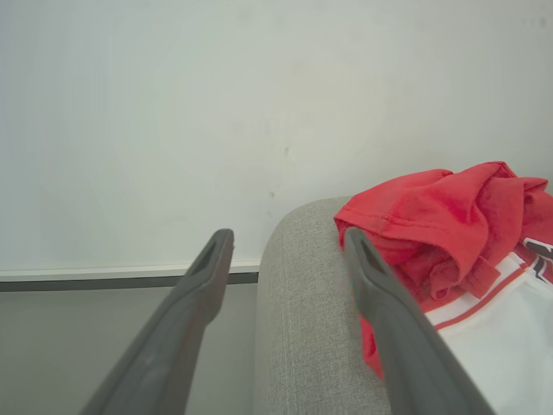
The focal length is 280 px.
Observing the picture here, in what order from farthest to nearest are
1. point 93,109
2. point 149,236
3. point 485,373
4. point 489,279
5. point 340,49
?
point 149,236
point 93,109
point 340,49
point 489,279
point 485,373

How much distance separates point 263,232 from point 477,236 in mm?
448

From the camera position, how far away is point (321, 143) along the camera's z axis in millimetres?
472

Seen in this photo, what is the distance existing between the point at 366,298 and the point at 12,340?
0.833m

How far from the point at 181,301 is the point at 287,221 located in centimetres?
30.5

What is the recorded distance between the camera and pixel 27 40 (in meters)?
0.409

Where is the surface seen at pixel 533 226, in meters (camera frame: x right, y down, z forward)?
(0.174, 0.012, 0.171)

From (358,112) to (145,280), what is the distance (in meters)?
0.595

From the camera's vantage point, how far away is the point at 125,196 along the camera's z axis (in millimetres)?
547

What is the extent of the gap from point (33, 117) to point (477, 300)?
0.631 metres

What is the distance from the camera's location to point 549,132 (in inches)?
17.34

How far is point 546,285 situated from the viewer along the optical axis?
0.152 m

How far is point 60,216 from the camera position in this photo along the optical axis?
1.903 feet

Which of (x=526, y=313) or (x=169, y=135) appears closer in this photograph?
(x=526, y=313)

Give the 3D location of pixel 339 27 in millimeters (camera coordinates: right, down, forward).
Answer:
(84, -240, 384)

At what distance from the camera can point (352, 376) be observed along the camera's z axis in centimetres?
18.9

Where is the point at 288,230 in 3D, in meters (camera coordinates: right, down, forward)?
(0.016, 0.030, 0.353)

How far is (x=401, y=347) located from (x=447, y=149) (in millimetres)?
504

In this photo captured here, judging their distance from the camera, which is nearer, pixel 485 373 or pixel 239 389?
pixel 485 373

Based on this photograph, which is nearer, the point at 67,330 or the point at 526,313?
the point at 526,313

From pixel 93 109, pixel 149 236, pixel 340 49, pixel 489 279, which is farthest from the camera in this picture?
pixel 149 236

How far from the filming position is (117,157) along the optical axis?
1.652 feet

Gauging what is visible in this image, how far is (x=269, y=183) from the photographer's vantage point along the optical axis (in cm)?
51.9
